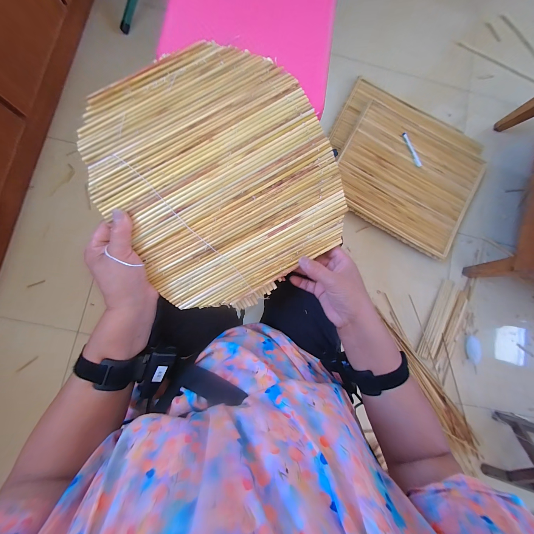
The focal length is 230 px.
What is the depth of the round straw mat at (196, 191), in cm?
28.2
